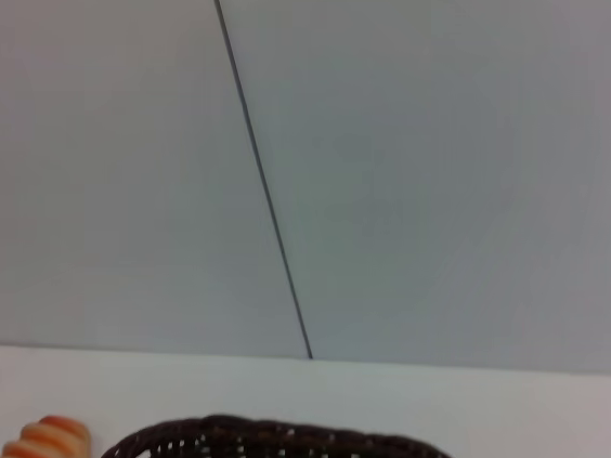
At which pixel can you see the bread, and how far away, in mm? -> [34, 455], 463 mm
